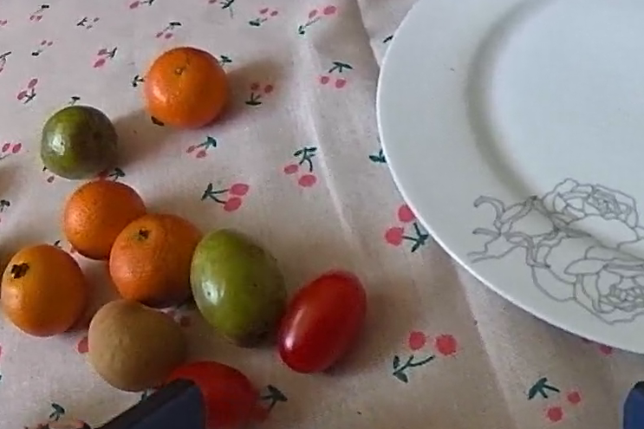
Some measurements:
**Question:** Imagine showing someone this image flipped left-to-right; which object would they see farther right, the green fruit near 237,282 or the orange near 98,209?
**Answer:** the orange

**Question:** From the camera's view, is the claim 'the orange near 98,209 is not right of the green fruit near 237,282' mistaken?
**Answer:** no

